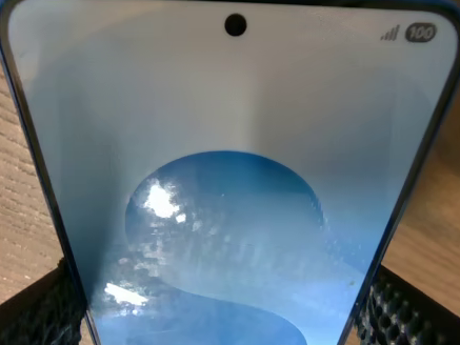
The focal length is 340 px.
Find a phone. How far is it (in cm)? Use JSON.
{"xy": [234, 105], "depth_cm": 6.7}
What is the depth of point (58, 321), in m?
0.086
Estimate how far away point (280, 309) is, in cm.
9.2
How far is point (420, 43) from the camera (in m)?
0.061
